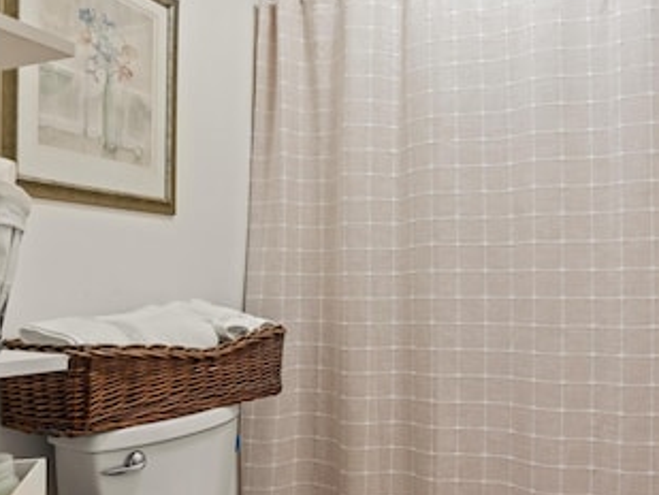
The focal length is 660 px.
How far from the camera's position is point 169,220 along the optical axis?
5.91ft

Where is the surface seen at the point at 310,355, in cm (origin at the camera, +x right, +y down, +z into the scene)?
(-5, 32, 197)

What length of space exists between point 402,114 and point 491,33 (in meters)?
0.33

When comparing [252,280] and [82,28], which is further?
[252,280]

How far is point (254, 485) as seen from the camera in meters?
1.96

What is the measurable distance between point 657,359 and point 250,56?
1475 millimetres

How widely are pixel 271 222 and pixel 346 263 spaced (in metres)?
0.28

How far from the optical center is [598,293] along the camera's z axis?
5.21ft

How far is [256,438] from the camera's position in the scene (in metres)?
1.95

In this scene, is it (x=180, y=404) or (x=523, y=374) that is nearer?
(x=180, y=404)

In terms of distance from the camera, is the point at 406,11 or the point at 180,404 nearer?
the point at 180,404

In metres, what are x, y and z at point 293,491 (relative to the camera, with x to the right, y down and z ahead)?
(-0.10, 0.72, 1.93)

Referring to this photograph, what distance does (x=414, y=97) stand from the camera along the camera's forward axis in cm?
187

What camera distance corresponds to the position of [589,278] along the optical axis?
1.60 metres

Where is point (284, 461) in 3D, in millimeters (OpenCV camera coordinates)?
(-123, 627, 1934)

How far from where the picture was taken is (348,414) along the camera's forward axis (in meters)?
1.87

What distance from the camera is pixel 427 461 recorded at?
5.83 ft

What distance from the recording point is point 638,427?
151cm

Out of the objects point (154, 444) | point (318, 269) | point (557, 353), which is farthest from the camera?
point (318, 269)

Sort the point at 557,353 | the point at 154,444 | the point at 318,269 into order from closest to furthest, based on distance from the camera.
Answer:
1. the point at 154,444
2. the point at 557,353
3. the point at 318,269

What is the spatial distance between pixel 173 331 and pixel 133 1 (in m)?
0.82

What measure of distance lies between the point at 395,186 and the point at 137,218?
69 cm

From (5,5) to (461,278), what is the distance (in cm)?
118
